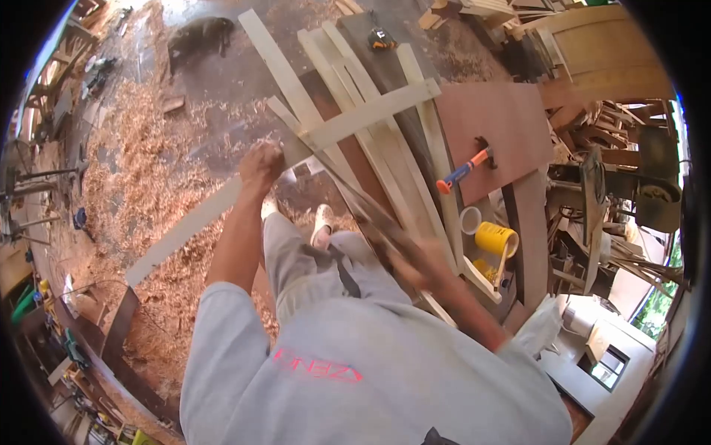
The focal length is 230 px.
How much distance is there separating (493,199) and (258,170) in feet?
3.664

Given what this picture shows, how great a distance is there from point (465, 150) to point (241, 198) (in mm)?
648

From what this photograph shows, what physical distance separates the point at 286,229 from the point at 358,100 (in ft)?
1.366

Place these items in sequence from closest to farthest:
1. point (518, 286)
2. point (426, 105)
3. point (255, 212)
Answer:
point (255, 212)
point (426, 105)
point (518, 286)

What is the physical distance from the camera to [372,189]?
0.638 metres

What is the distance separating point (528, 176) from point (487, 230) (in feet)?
1.361

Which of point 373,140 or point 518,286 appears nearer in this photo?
point 373,140

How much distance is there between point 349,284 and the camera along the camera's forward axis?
18.96 inches

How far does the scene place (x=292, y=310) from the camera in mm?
462

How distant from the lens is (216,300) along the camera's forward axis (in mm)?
250

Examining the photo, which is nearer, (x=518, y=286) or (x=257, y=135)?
(x=518, y=286)

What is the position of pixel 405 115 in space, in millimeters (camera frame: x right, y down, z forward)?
(139, -295, 578)

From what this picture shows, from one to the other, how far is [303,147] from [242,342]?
413 millimetres

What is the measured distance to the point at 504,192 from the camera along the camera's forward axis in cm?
81.8

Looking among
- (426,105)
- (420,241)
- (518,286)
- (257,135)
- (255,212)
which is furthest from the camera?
(257,135)

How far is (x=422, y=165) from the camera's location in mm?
630

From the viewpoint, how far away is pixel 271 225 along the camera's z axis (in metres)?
0.727

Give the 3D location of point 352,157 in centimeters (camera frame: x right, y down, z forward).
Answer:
(-0.9, -17.9, 61.6)

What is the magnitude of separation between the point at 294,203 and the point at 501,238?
3.816ft

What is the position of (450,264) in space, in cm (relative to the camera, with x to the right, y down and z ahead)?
(29.4, 12.7, 65.8)

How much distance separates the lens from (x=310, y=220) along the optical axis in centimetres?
142.5

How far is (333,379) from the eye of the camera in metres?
0.199

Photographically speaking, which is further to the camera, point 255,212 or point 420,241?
point 420,241
